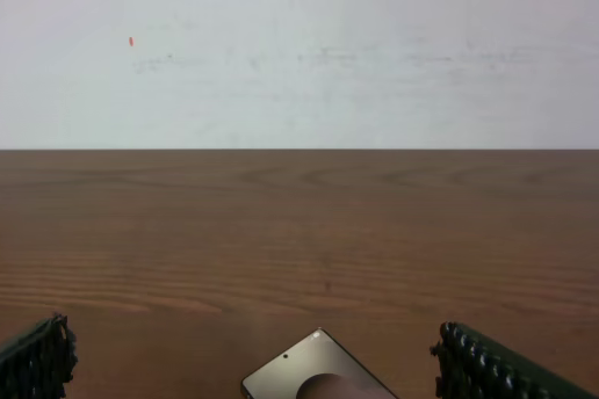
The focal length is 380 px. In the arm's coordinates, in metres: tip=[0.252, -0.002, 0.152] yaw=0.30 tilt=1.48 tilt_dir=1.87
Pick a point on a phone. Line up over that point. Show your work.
Phone: at (314, 383)
Going straight down, the gripper lands: below the image
Gap right in the image ≈ 0.035 m
Gap up in the image ≈ 0.092 m
Image right, in the arm's axes = (cos(yaw), sin(yaw)) = (cos(0.30), sin(0.30)) = (0.955, 0.296)
Image up, in the arm's axes = (-sin(yaw), cos(yaw)) = (-0.296, 0.955)
Move = gap right * image right + gap up * image up = 0.035 * (0.955, 0.296) + 0.092 * (-0.296, 0.955) = (0.006, 0.098) m
New position = tip + move = (0.252, -0.002) + (0.006, 0.098) = (0.258, 0.096) m
Distance to move = sqrt(0.006^2 + 0.098^2) = 0.098 m
Lined up before moving (within 0.02 m)? 0.098 >= 0.02, so no
